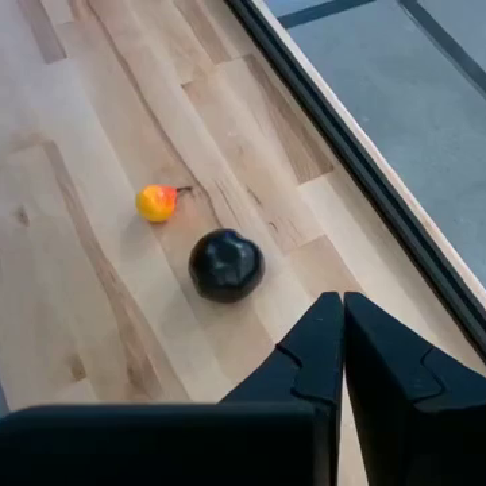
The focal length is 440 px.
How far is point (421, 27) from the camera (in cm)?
181.7
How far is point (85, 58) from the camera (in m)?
0.457
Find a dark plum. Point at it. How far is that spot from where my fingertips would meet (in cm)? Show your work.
Where the fingertips would meet: at (352, 315), depth: about 10.9 cm
Dark plum: at (226, 263), depth: about 32.8 cm
Ahead = object depth - fingertip depth = 32.8 - 10.9 = 21.9 cm
Right of the fingertips: about -7.3 cm
Down from the fingertips: about -0.1 cm
Total distance = sqrt(ahead^2 + right^2 + down^2) = sqrt(21.9^2 + (-7.3)^2 + (-0.1)^2) = 23.1 cm
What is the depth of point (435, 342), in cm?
35.9
